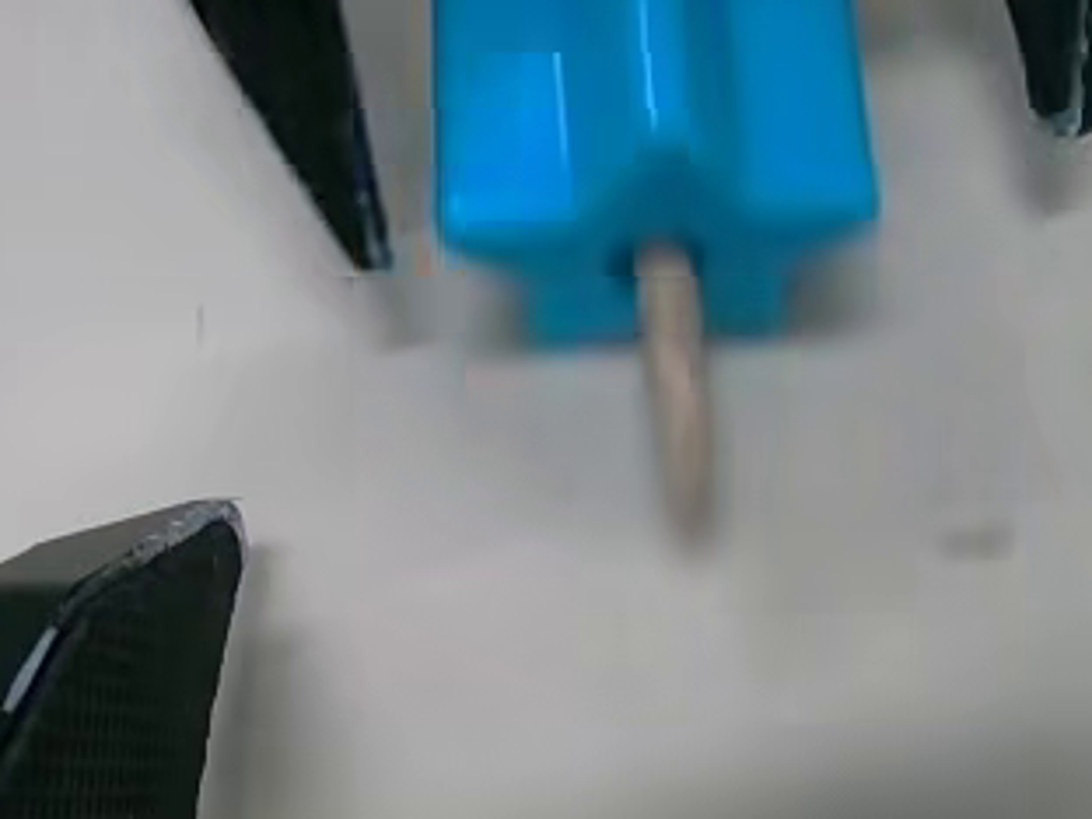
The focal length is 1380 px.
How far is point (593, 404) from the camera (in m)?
0.116
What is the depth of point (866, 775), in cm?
10.3
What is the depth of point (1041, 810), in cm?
10.1
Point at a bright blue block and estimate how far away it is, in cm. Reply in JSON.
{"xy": [652, 75], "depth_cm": 9.1}
